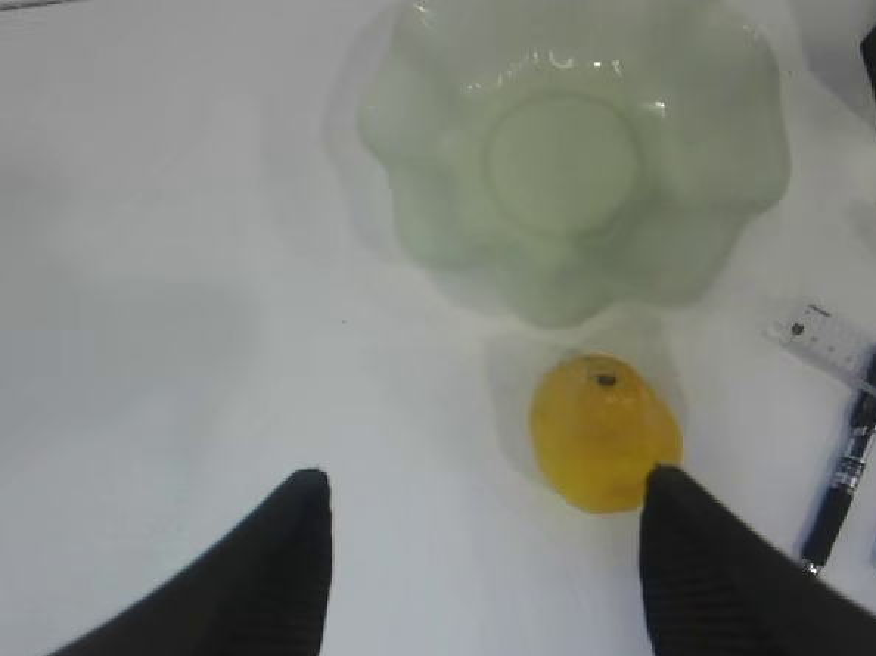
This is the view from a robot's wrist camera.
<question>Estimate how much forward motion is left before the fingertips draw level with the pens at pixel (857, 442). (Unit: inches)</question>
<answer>9.1in</answer>
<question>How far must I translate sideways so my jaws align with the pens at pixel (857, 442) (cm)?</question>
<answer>right: 19.4cm</answer>
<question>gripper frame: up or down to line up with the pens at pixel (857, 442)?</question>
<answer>down</answer>
